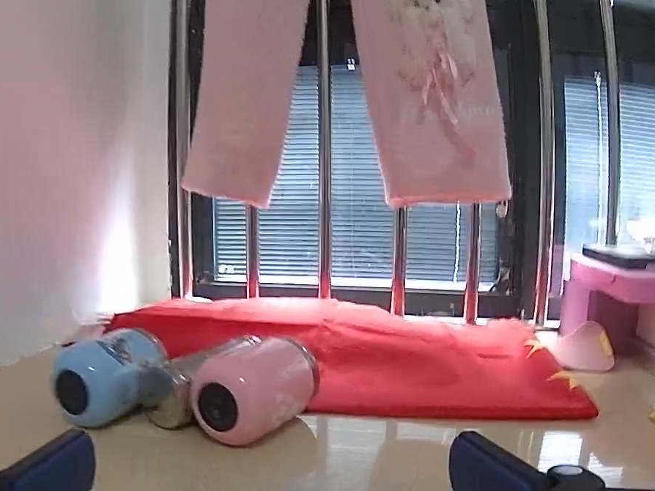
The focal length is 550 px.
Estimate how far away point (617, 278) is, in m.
0.65
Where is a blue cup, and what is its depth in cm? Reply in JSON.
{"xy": [99, 380], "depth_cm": 48.7}
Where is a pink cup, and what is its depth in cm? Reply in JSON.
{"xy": [254, 387], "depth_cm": 45.8}
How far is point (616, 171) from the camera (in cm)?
79.2
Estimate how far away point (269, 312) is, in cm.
81.7
